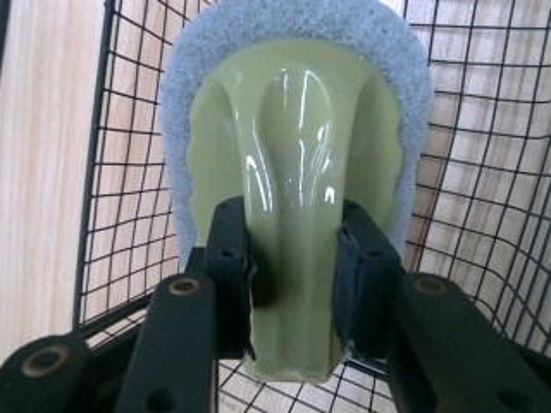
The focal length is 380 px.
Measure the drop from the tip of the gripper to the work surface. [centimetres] I'd estimate 7.5 centimetres.
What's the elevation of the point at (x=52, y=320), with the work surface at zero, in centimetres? It's 0.0 centimetres up.
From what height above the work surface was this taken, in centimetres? It's 18.2 centimetres up.
